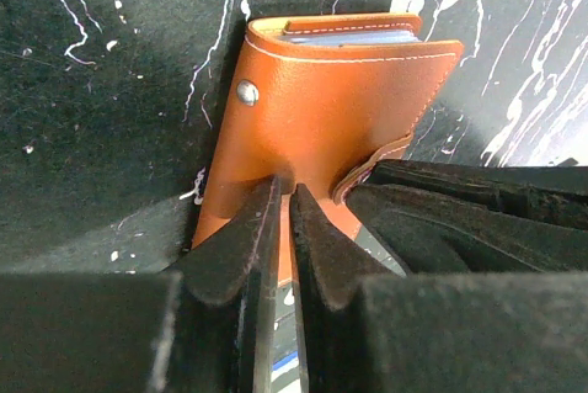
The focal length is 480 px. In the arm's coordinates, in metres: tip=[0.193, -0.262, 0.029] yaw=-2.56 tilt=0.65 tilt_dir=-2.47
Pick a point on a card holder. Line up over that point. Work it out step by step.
Card holder: pixel (315, 112)
Spot straight below the gripper: (256, 159)
Error right in the picture ≈ 0.011 m
Error up in the picture ≈ 0.028 m
Picture right, in the arm's axes = (cos(yaw), sin(yaw)) = (cos(-2.56), sin(-2.56)) = (-0.836, -0.549)
Picture up, in the arm's axes = (-sin(yaw), cos(yaw)) = (0.549, -0.836)
Move = error right × picture right + error up × picture up = 0.011 × (-0.836, -0.549) + 0.028 × (0.549, -0.836) = (0.006, -0.029) m
Target = tip + move = (0.193, -0.262) + (0.006, -0.029) = (0.199, -0.291) m
Length of the move = √(0.006² + (-0.029)²) = 0.030 m
Lined up to begin with (within 0.02 m)? 0.030 ≥ 0.02, so no
